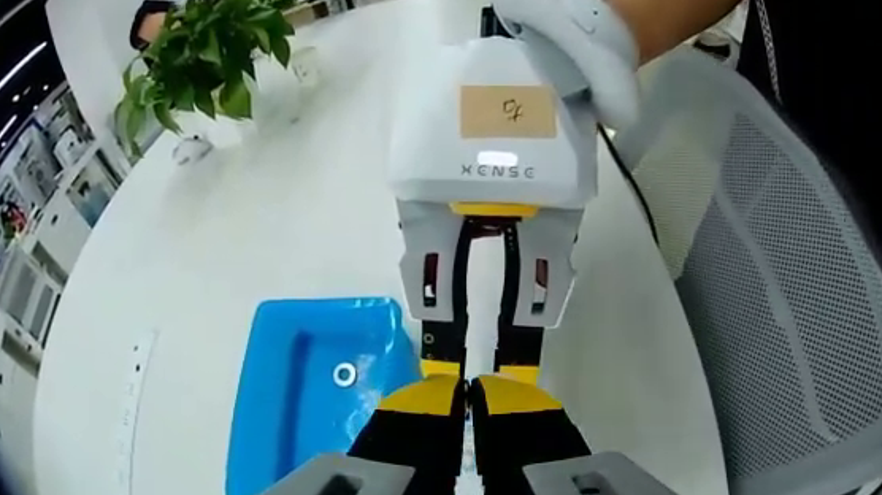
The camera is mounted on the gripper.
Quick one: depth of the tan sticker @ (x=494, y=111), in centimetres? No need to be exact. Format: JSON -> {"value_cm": 9}
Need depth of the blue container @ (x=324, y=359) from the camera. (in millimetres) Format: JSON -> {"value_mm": 240}
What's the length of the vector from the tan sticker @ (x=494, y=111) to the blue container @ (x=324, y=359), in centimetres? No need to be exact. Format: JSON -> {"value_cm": 24}
